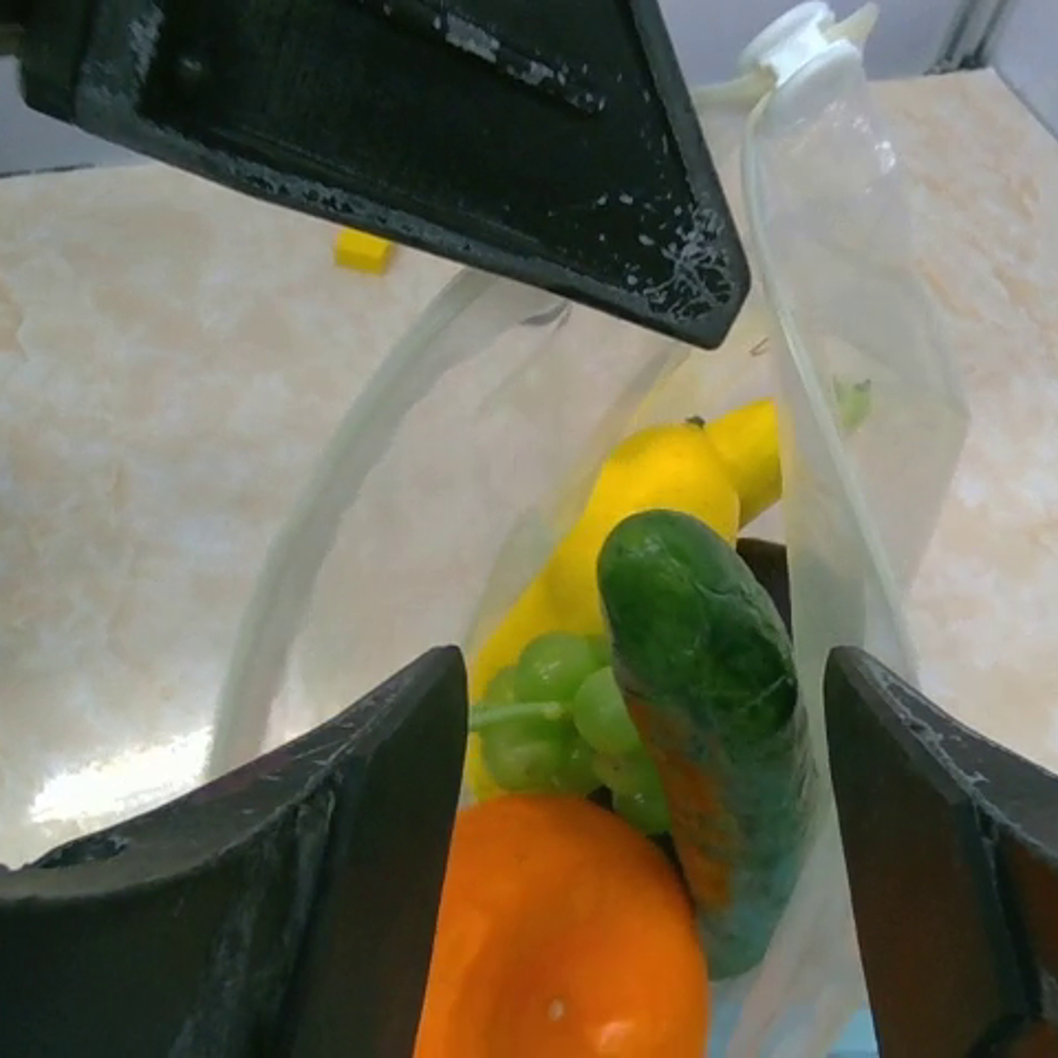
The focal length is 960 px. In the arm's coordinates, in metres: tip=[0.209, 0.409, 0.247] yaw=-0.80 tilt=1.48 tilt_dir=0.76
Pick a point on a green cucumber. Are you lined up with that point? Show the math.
Green cucumber: at (695, 627)
Spot straight below the gripper: (647, 666)
Error right in the picture ~ 0.004 m
Error up in the picture ~ 0.000 m
Picture right, in the arm's axes = (cos(yaw), sin(yaw)) = (cos(-0.80), sin(-0.80)) = (0.697, -0.717)
Picture up, in the arm's axes = (-sin(yaw), cos(yaw)) = (0.717, 0.697)
Move = error right * picture right + error up * picture up = 0.004 * (0.697, -0.717) + 0.000 * (0.717, 0.697) = (0.003, -0.003) m
Target = tip + move = (0.209, 0.409) + (0.003, -0.003) = (0.212, 0.406) m
Length of the move = sqrt(0.003**2 + (-0.003)**2) = 0.004 m
Lined up (within 0.02 m)? 0.004 < 0.02, so yes
